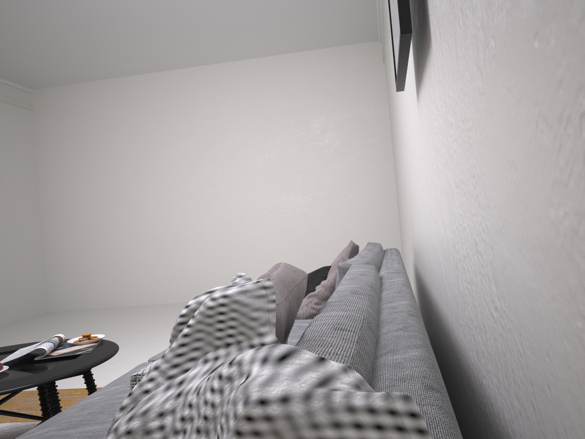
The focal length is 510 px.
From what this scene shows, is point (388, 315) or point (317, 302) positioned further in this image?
point (317, 302)

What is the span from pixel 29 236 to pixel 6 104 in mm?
1811

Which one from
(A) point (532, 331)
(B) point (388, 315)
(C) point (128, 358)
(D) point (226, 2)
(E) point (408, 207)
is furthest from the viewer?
(D) point (226, 2)

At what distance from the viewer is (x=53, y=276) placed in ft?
23.9

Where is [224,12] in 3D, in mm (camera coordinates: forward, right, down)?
(5325, -932, -2179)

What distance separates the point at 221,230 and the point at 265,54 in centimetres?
243

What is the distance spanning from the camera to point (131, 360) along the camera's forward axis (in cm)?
388

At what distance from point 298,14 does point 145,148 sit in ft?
9.65

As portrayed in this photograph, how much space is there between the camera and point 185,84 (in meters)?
6.97

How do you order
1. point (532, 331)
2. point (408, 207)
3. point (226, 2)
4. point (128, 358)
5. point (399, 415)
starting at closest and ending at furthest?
point (399, 415) → point (532, 331) → point (408, 207) → point (128, 358) → point (226, 2)

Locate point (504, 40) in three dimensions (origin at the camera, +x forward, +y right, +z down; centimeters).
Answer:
(53, 20, -19)

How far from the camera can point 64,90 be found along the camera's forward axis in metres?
7.24

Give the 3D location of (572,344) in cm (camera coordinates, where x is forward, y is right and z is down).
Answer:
(41, 21, 10)

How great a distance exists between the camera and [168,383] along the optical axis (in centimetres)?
64

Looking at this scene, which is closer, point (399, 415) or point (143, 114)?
point (399, 415)

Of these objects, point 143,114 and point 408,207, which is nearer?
point 408,207

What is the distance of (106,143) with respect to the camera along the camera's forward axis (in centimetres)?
715

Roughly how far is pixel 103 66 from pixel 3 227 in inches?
97.1

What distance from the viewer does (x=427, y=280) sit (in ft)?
6.84

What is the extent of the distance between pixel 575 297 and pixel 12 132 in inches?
310

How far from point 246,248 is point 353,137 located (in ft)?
6.77

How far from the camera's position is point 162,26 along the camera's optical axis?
5.52m

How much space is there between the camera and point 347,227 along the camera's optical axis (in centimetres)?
666
